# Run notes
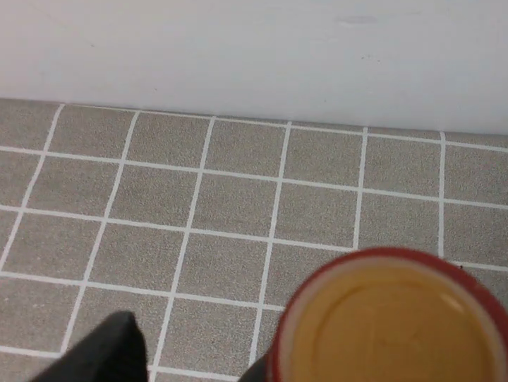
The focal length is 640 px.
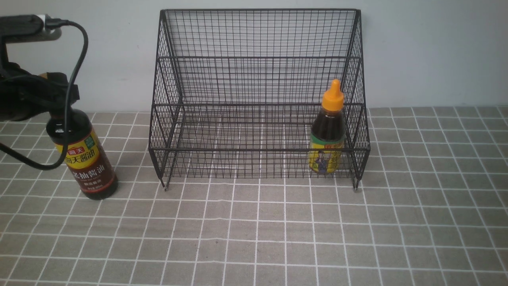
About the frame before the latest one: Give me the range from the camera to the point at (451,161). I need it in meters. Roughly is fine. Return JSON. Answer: {"value_m": 0.38}
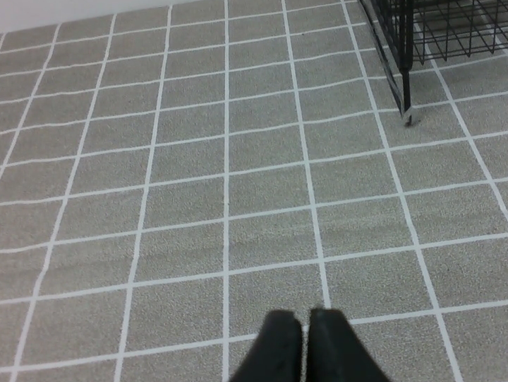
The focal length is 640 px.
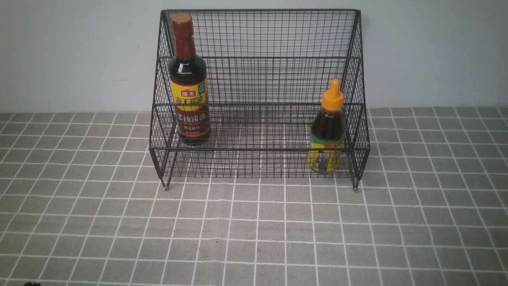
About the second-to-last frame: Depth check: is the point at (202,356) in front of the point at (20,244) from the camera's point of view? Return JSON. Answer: {"value": true}
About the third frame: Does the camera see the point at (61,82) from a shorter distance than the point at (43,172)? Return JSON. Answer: {"value": false}
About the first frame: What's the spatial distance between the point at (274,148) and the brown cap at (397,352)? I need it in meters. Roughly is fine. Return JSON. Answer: {"value_m": 0.33}
